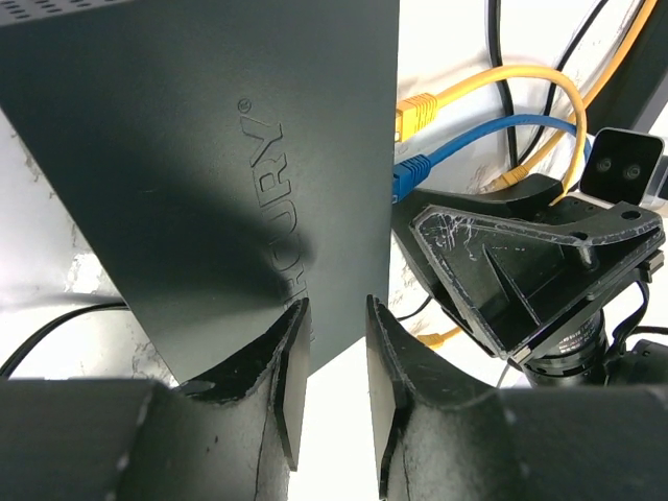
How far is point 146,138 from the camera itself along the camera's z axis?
8.8 centimetres

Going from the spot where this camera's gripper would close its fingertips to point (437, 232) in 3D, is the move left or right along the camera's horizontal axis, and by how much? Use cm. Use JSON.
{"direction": "right", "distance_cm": 4.2}

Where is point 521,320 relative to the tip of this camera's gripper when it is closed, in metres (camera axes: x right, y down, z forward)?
(0.089, 0.015, 0.048)

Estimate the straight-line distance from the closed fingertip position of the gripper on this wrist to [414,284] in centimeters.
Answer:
14.1

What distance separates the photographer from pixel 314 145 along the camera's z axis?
0.121m

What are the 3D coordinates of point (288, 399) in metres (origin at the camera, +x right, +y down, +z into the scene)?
(-0.011, 0.032, 0.088)

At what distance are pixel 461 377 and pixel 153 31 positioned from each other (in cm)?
9.0

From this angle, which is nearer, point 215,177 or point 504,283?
point 215,177

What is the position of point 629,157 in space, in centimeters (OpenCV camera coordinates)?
(16.8, -5.5, 23.4)

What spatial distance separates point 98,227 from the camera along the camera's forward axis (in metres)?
0.091

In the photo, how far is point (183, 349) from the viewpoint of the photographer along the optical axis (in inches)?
5.03

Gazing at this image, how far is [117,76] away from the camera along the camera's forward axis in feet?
0.258

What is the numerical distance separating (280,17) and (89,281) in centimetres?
9.5

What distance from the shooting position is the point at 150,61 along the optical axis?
8.1 centimetres

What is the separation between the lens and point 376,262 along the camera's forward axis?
17.8 centimetres

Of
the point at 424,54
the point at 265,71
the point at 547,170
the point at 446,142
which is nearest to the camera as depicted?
the point at 265,71

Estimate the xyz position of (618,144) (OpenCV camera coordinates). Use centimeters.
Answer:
(16.4, -6.4, 23.9)

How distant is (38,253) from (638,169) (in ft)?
0.932

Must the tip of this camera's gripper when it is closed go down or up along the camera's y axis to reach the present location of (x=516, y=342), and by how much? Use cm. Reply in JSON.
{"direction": "down", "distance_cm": 2.4}

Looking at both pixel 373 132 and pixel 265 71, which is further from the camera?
pixel 373 132

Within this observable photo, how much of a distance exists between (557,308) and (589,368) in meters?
0.083

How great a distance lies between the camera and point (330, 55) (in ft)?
0.355

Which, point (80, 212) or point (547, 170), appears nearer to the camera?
point (80, 212)

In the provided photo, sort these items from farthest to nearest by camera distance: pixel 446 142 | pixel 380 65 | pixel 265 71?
pixel 446 142
pixel 380 65
pixel 265 71

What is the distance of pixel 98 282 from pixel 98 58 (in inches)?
2.99

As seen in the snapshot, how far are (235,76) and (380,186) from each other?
0.072 m

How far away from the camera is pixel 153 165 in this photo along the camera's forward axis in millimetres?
92
